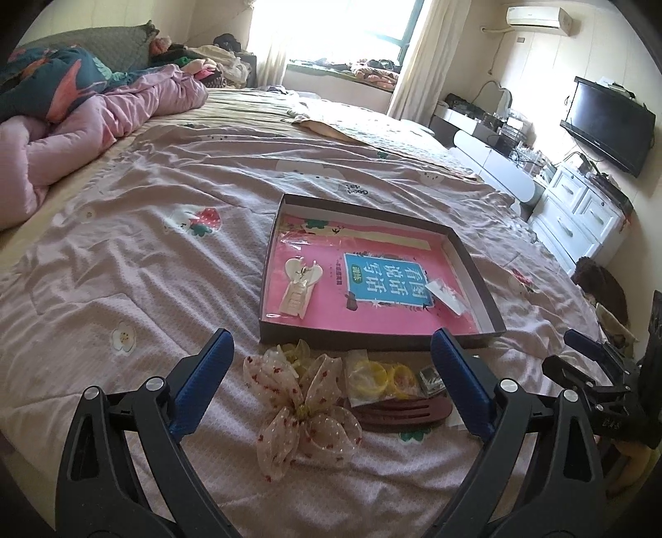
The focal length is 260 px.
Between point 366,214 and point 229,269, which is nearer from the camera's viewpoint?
point 229,269

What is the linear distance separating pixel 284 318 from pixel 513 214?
839 mm

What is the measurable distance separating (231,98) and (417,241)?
125.3cm

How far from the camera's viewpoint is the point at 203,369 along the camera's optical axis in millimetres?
80

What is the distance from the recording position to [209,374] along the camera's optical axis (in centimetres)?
8.4

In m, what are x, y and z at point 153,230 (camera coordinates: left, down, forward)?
(0.246, -0.047, 0.291)

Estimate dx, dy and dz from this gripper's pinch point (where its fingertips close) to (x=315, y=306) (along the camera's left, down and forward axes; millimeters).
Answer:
(16, 11, 144)

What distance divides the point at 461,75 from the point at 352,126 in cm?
231.9

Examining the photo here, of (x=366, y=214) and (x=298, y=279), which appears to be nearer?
(x=298, y=279)

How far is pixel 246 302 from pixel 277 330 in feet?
0.197

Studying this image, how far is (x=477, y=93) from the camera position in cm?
210.6

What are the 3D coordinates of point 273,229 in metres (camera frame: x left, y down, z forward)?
(0.069, -0.042, 0.300)

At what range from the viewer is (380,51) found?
215.2 cm

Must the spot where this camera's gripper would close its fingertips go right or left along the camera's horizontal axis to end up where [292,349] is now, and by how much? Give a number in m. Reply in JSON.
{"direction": "left", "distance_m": 0.034}

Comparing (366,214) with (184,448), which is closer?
(184,448)

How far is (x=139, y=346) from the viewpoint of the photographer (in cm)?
17.6

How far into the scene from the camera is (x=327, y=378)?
18.3 centimetres

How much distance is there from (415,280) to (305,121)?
725 mm

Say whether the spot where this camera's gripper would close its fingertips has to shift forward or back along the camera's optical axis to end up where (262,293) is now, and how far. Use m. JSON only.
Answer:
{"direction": "forward", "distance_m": 0.099}

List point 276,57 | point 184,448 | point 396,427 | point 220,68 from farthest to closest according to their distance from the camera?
1. point 276,57
2. point 220,68
3. point 396,427
4. point 184,448

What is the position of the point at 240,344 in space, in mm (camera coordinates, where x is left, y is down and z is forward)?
(83, 74, 217)

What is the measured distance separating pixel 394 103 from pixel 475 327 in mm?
2670

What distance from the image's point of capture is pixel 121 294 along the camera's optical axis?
0.208 meters

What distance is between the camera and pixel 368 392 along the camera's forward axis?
19.8cm

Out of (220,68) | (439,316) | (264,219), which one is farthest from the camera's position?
(220,68)

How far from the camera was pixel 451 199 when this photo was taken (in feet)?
2.001

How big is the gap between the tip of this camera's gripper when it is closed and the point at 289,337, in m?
0.101
